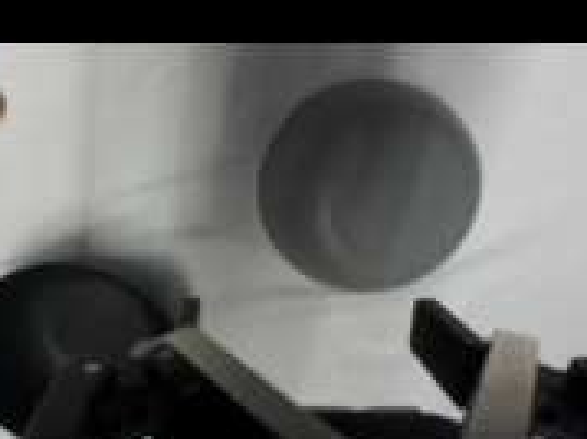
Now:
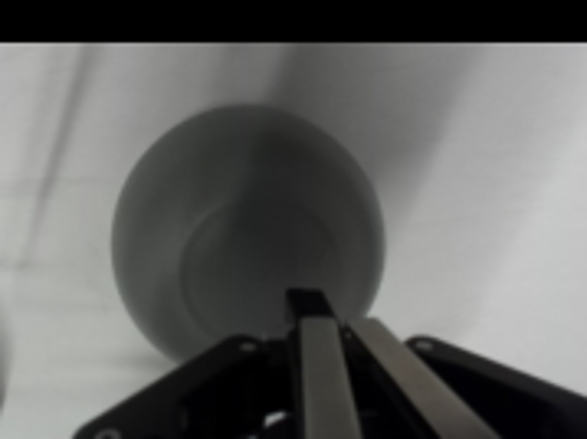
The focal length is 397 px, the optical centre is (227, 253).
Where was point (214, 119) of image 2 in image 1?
[334, 95]
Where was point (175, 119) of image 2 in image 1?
[298, 100]
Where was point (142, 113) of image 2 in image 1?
[273, 100]
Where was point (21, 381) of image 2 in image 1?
[205, 318]
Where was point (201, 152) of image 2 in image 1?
[335, 122]
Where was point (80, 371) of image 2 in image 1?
[246, 305]
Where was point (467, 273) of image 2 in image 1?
[552, 181]
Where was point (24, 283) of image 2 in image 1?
[200, 245]
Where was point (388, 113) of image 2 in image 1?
[470, 59]
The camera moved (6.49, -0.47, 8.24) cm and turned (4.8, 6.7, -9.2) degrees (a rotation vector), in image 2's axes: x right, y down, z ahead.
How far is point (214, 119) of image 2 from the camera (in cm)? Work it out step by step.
Match in image 1: (334, 95)
Lens distortion: small
With the camera's turn undone = (334, 95) rotated by (-4.8, -6.7, 9.2) degrees = (303, 150)
Disparity in x = 303 − 214 = 89 px
Pixels from centre = 303 − 227 = 76 px
Depth = (focal length × move right − pixels from centre × move ahead) ÷ disparity = (397 × 6.49 − 76 × 8.24) ÷ 89 = (2576.53 − 626.24) ÷ 89 = 1950.29 ÷ 89 = 21.9 cm
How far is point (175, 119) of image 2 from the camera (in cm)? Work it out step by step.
Match in image 1: (298, 100)
Lens distortion: small
With the camera's turn undone = (298, 100) rotated by (-4.8, -6.7, 9.2) degrees = (270, 148)
Disparity in x = 270 − 175 = 95 px
Pixels from centre = 270 − 227 = 43 px
Depth = (focal length × move right − pixels from centre × move ahead) ÷ disparity = (397 × 6.49 − 43 × 8.24) ÷ 95 = (2576.53 − 354.32) ÷ 95 = 2222.21 ÷ 95 = 23.4 cm
